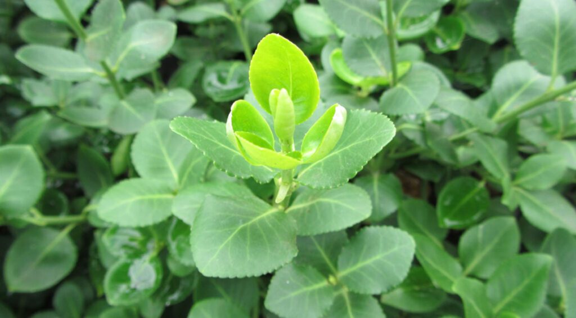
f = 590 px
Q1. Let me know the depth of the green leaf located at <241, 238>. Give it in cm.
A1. 17.3 cm.

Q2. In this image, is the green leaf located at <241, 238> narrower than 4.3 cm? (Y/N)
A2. Y.

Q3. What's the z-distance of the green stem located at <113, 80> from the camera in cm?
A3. 27.5 cm.

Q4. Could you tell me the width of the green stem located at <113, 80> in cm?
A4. 0.3 cm.

